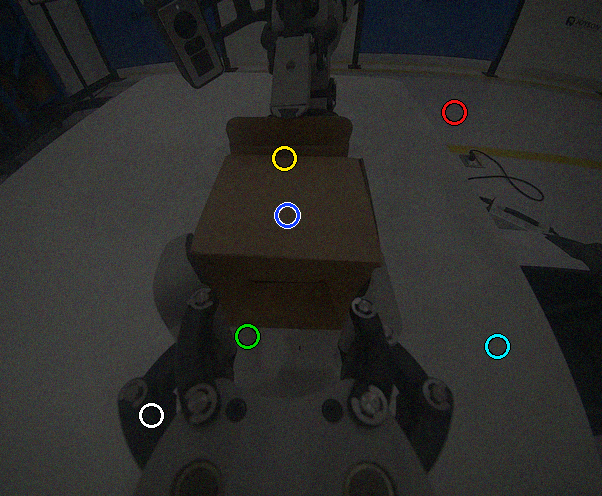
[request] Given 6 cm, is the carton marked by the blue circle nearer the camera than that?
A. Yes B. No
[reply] B. No
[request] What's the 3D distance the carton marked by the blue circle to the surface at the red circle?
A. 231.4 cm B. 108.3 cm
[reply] A. 231.4 cm
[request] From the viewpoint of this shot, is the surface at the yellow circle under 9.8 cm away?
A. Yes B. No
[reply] B. No
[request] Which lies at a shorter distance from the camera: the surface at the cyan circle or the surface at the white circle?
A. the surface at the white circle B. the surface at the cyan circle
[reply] A. the surface at the white circle
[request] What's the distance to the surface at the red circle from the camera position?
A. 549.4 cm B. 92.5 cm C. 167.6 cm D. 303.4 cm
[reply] C. 167.6 cm
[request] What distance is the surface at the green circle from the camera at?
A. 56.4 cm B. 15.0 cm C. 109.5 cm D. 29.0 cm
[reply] B. 15.0 cm
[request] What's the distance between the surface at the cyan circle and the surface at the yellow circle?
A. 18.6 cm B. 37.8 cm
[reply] A. 18.6 cm
